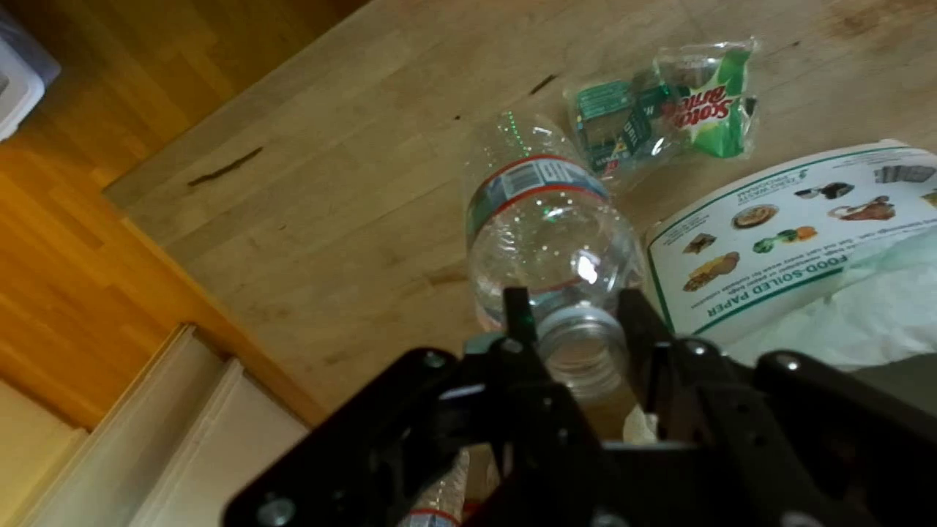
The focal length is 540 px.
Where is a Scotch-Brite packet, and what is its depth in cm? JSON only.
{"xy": [704, 68], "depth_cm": 35.2}
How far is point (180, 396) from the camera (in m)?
1.72
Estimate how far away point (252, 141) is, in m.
0.42
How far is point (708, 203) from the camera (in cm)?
39.6
